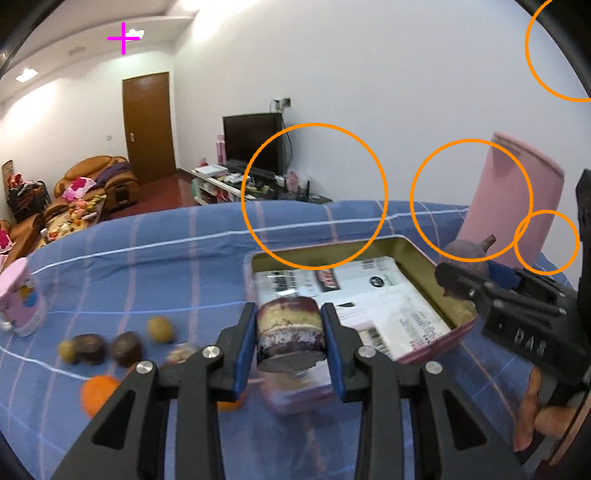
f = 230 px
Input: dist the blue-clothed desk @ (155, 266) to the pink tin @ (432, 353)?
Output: Going straight from the blue-clothed desk @ (155, 266) to the pink tin @ (432, 353) covers 312 millimeters.
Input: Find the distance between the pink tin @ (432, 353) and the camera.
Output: The camera is separated from the pink tin @ (432, 353) by 144 millimeters.
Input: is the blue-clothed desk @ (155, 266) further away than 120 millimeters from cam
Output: yes
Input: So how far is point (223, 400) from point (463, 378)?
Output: The vector from point (223, 400) to point (463, 378) has a length of 217 millimeters.
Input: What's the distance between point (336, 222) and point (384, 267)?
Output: In the real scene, point (336, 222) and point (384, 267) are separated by 89 millimeters, point to point.
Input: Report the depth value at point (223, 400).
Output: The picture puts point (223, 400) at a depth of 65 millimeters.
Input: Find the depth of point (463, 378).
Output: From where the picture was taken, point (463, 378) is about 143 millimeters away.
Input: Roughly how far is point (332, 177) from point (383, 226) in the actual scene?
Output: The vector from point (332, 177) to point (383, 226) has a length of 1128 millimeters.
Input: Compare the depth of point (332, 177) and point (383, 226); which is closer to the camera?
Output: Weighing point (332, 177) against point (383, 226) for camera distance, the nearer is point (383, 226).
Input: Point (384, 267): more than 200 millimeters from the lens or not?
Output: yes
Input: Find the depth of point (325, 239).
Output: The camera is separated from point (325, 239) by 286 millimeters.
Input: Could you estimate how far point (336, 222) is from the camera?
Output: The picture puts point (336, 222) at a depth of 292 millimeters.
